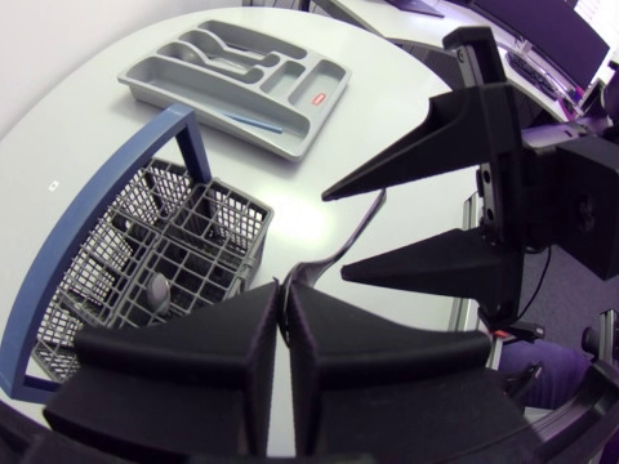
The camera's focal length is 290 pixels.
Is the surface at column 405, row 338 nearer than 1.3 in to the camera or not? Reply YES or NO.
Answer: NO
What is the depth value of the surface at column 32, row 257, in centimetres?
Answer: 27.0
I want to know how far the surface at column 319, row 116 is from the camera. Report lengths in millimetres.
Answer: 433
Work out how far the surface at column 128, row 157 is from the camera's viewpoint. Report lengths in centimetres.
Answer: 13.0
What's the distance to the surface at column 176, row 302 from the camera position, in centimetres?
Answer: 19.5
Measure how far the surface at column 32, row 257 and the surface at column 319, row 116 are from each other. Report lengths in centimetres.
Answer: 48.7
